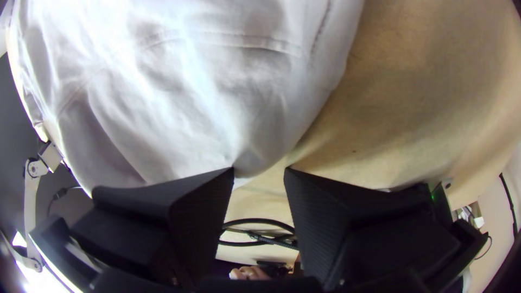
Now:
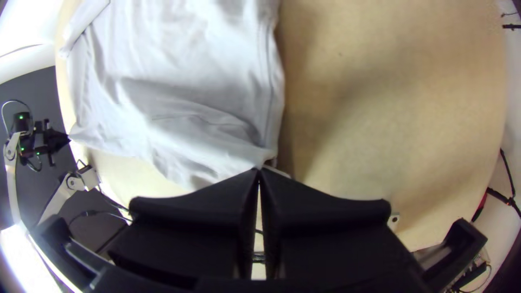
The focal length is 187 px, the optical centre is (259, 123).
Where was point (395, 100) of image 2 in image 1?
out of view
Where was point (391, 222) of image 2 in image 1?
[444, 188]
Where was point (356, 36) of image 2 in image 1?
out of view
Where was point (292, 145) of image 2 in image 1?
[365, 55]
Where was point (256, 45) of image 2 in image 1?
out of view
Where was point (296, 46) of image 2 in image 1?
out of view
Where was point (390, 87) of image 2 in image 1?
out of view
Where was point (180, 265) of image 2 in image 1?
on the gripper
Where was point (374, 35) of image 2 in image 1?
out of view
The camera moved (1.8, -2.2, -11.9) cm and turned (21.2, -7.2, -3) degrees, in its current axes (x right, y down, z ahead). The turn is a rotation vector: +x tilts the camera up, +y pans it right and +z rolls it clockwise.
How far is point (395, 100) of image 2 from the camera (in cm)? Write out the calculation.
In image 1: out of view, so can't triangulate
Depth by eye ~ 13.6 cm
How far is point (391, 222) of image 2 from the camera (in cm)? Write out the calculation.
In image 1: (444, 188)
Lens distortion: too large to triangulate
Depth by eye ~ 17.0 cm
